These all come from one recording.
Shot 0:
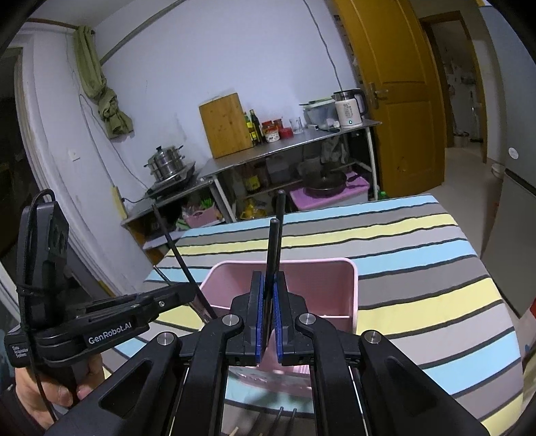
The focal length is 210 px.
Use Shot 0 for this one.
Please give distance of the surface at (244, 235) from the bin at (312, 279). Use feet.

~1.2 ft.

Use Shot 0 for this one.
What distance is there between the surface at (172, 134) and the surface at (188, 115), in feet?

~0.6 ft.

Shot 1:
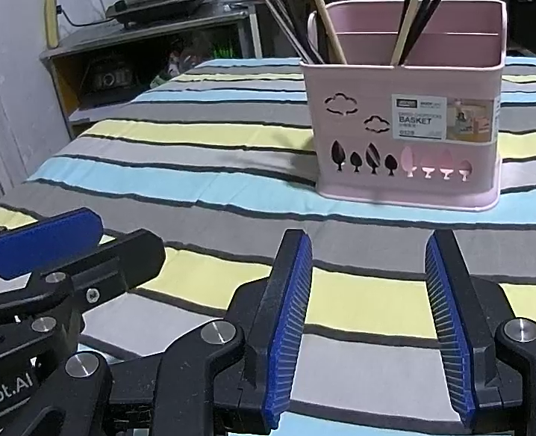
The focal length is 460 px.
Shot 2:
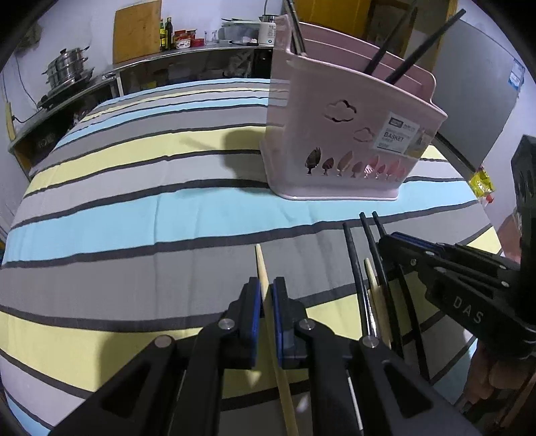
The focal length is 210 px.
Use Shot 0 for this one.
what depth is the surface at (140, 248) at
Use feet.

~4.4 ft.

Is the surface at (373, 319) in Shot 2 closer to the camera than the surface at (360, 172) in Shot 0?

Yes.

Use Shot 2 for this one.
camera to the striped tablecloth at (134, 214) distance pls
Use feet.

~0.5 ft.

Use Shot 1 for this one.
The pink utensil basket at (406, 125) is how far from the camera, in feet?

~1.0 ft.

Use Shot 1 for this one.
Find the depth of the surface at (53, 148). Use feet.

~4.9 ft.

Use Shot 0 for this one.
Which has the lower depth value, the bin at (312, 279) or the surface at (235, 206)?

The bin at (312, 279).

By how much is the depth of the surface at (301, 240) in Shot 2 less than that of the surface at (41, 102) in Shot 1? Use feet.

4.2 ft.

